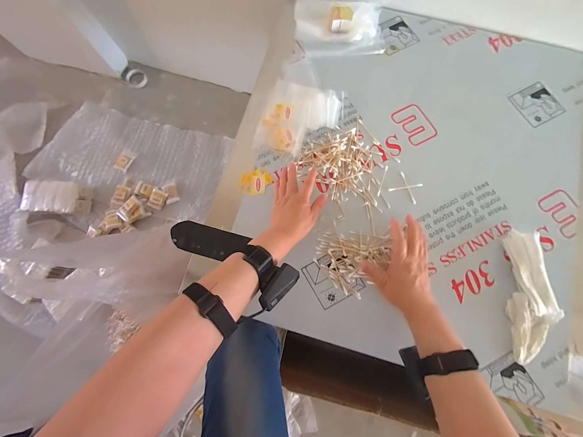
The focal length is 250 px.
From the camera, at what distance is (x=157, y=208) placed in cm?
96.0

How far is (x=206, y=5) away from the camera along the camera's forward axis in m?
0.896

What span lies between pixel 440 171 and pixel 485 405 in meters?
0.405

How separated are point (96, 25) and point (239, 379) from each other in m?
1.306

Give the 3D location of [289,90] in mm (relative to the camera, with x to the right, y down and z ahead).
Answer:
(-4, -290, 556)

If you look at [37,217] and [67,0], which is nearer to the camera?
[67,0]

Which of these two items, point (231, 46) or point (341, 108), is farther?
point (231, 46)

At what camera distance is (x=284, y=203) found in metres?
0.456

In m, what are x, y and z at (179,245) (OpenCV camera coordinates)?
(-0.224, 0.055, 0.496)

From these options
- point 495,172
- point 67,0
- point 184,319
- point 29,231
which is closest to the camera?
point 184,319

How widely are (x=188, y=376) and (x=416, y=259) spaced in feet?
1.245

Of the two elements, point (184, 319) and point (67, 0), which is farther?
point (67, 0)

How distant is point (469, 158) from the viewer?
1.732ft

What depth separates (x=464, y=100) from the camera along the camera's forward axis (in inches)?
21.64

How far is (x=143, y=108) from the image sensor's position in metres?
1.055

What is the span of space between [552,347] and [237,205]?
64.2 centimetres

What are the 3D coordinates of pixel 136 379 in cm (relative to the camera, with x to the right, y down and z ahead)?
(-14.3, 14.8, 22.7)

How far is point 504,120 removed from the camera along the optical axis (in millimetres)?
542

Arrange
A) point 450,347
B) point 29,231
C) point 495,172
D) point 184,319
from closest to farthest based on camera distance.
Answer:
point 184,319 < point 450,347 < point 495,172 < point 29,231

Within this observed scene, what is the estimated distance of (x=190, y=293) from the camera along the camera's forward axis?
0.317m

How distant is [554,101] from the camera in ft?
1.808

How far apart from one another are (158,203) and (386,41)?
0.901m

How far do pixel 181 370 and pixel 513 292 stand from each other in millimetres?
571
